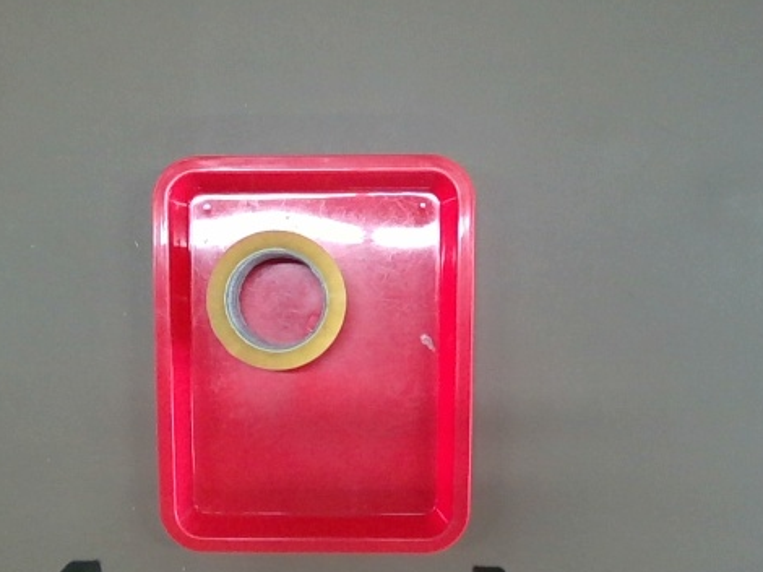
### The tray at (315, 449) is smaller than the tape at (219, 304) in real life: false or true?
false

### If the robot must push one through a tight opening, which is the safer choice, the tray at (315, 449) or the tape at (219, 304)?
the tape

